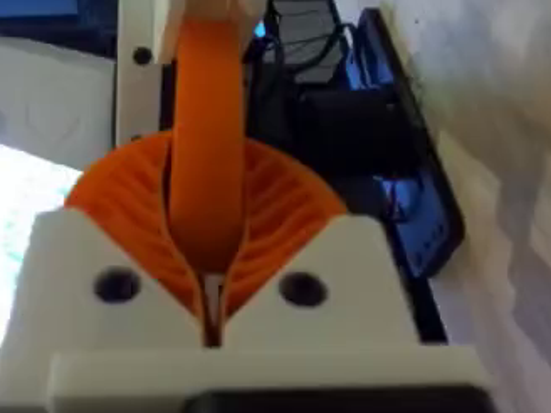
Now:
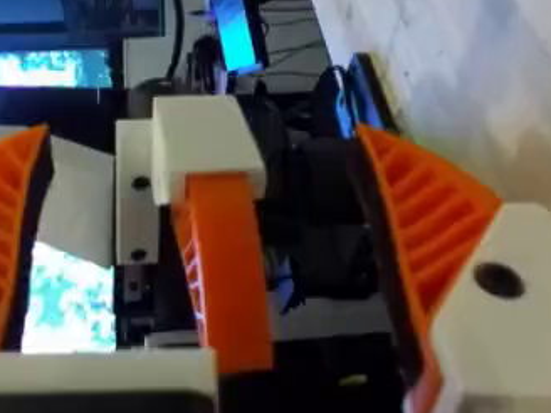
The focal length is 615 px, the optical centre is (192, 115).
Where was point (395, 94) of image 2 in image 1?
[405, 43]
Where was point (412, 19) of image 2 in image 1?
out of view
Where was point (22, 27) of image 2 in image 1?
[35, 20]
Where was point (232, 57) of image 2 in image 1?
hidden
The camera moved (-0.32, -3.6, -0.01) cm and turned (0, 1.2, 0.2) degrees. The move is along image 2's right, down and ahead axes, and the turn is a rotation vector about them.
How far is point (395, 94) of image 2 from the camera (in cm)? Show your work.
Same point in image 1: (405, 43)
Lens distortion: small
Without the rotation = (405, 43) rotated by (0, -1.2, -0.2) degrees = (390, 43)
Parallax in y = 43 − 94 = -51 px
Pixels from centre = 43 − 115 = -72 px
Depth = (focal length × move down − pixels from centre × move ahead) / parallax = (615 × (-3.6) − (-72) × (-0.01)) / (-51) = (-2214 − 0.72) / (-51) = -2214.72 / (-51) = 43.4 cm
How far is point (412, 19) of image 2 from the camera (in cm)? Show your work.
Same point in image 1: out of view, so can't triangulate
Depth by eye ≈ 39.6 cm
